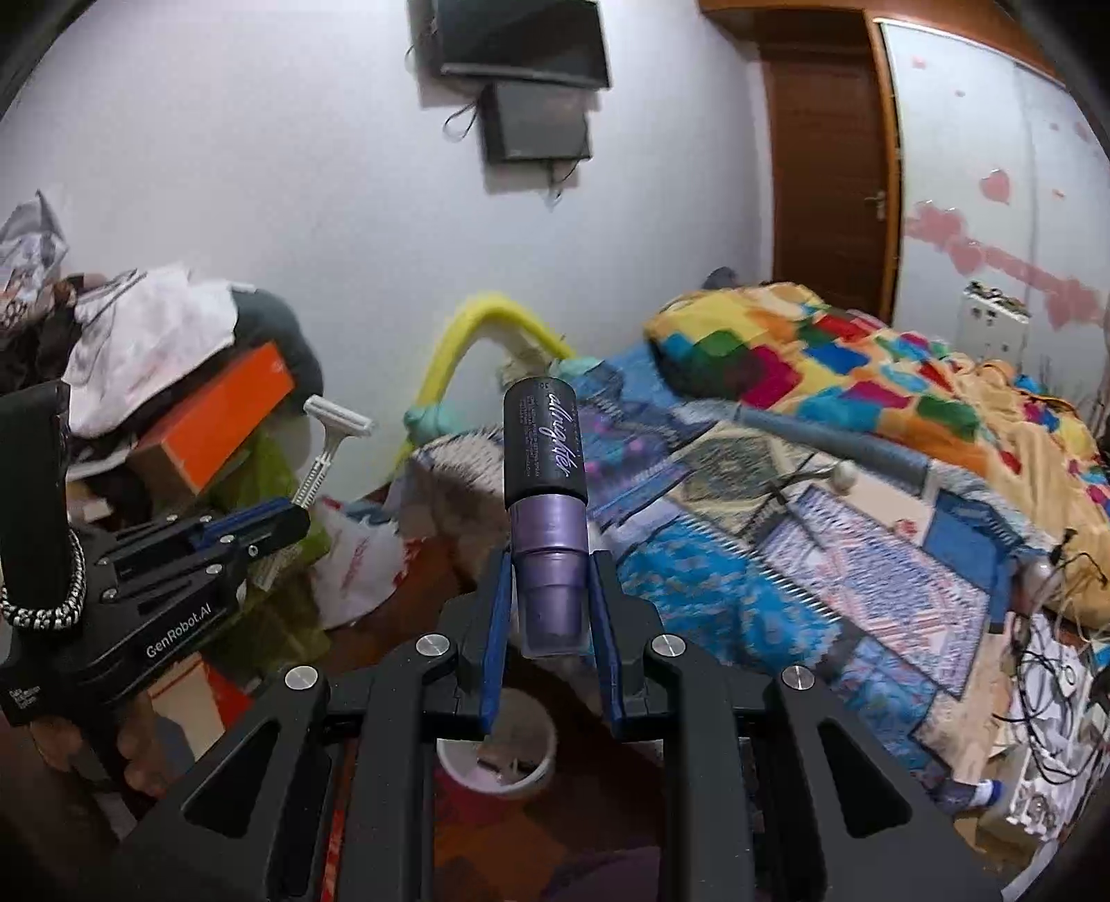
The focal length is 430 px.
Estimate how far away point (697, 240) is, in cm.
192.3
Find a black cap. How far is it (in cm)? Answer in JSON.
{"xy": [544, 442], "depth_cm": 12.5}
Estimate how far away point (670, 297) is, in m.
1.928
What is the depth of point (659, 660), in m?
0.072
